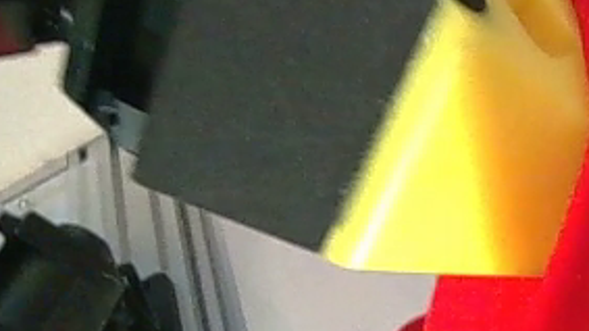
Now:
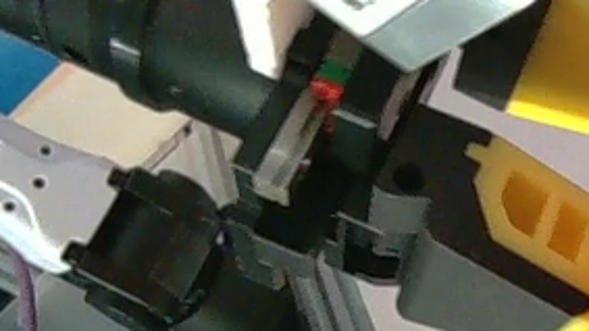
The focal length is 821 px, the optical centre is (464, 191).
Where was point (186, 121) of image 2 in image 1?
[84, 142]
